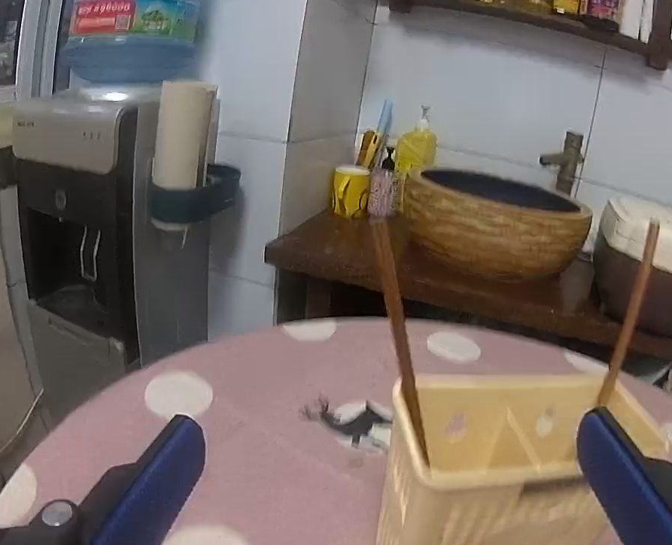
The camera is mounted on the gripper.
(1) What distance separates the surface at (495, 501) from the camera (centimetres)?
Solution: 17.4 centimetres
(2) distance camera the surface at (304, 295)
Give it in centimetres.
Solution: 98.8 centimetres
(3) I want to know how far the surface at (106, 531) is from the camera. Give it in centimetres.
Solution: 6.5 centimetres
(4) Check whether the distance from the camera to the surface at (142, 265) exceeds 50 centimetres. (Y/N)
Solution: Y
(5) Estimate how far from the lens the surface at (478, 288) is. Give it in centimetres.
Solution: 75.1 centimetres
